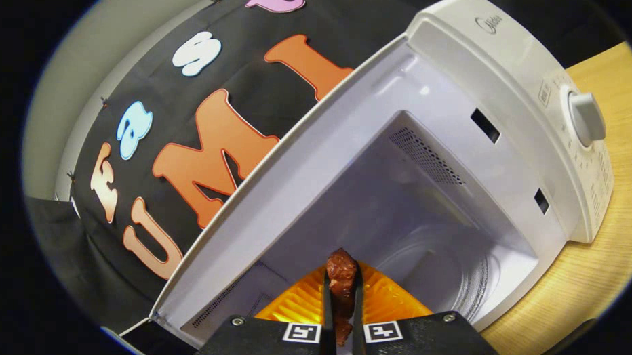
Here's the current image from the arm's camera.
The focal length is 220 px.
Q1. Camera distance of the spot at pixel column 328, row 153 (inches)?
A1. Around 4.1 inches

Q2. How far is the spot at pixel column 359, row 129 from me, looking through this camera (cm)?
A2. Around 10.3 centimetres

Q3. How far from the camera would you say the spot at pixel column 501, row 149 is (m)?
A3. Around 0.094 metres

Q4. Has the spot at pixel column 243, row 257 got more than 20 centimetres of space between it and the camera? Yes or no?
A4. No

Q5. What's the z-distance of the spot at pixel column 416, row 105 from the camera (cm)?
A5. Around 10.0 centimetres

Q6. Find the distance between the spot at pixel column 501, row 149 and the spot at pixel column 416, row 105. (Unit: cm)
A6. Around 6.5 centimetres

